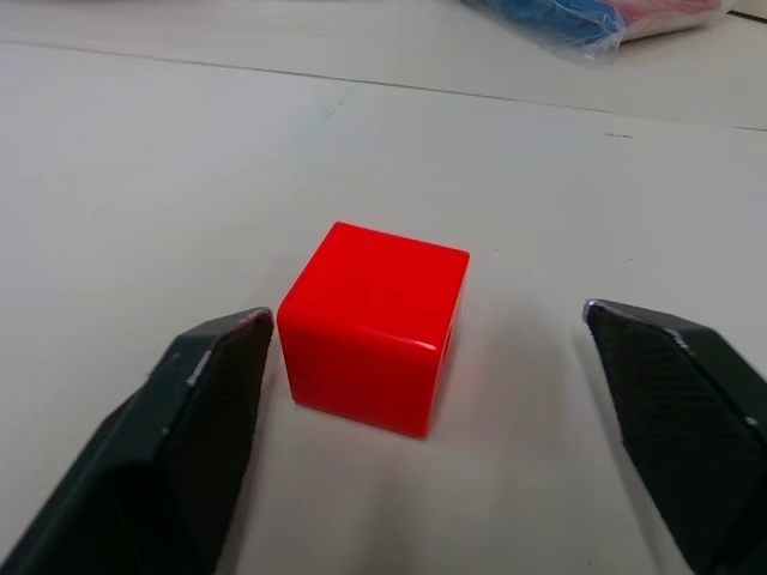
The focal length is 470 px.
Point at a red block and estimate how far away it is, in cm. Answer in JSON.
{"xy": [375, 327], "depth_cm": 8.3}
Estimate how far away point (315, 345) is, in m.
0.087
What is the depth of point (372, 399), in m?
0.091
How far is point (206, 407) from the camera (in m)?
0.067
